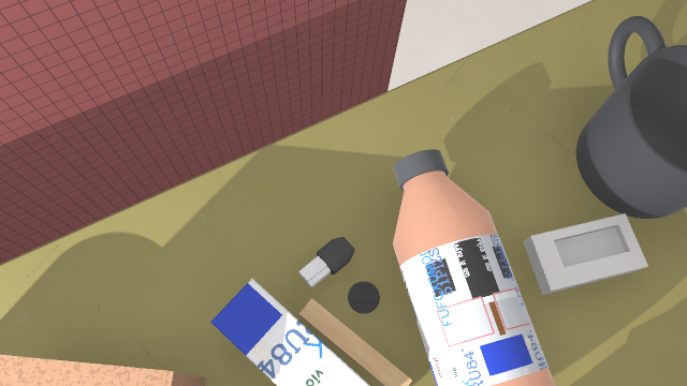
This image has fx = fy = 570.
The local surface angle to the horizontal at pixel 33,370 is 0°.
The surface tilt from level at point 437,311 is 48°.
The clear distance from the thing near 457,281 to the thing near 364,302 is 20 millimetres.
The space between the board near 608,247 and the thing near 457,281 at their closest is 28 millimetres.
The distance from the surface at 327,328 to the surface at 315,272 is 33 millimetres.
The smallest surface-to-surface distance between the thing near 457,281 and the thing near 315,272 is 24 millimetres.
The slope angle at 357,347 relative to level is 0°.
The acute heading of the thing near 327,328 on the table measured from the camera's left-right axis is 39°.
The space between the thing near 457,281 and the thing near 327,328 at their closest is 14 millimetres.
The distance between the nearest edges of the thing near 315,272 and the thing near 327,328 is 6 millimetres.
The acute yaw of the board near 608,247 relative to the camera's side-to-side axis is 14°.
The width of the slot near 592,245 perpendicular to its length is 17 millimetres.
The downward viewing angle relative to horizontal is 70°.
